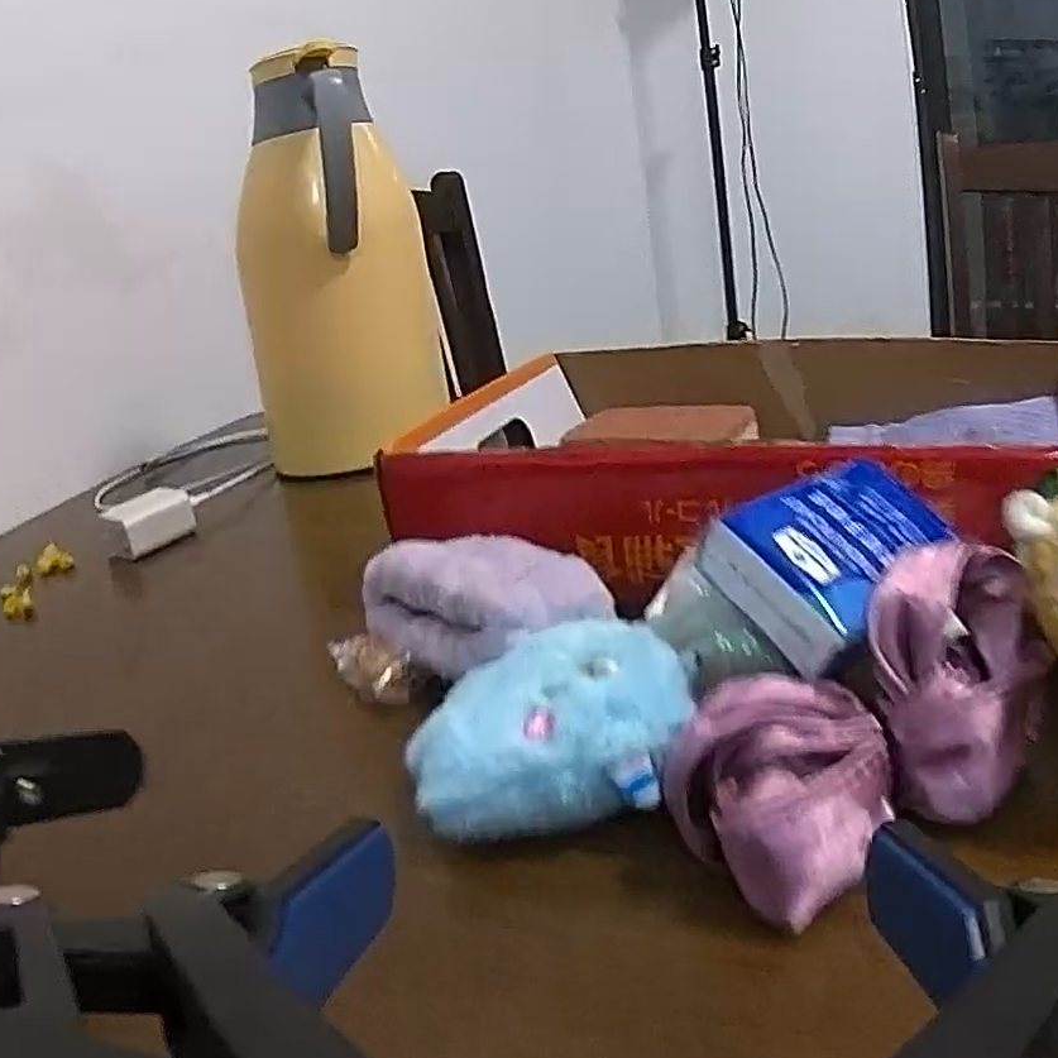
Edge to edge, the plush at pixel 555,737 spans 84 mm.
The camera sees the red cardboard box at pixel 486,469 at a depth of 381 mm.
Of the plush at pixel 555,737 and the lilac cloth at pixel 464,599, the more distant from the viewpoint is the lilac cloth.
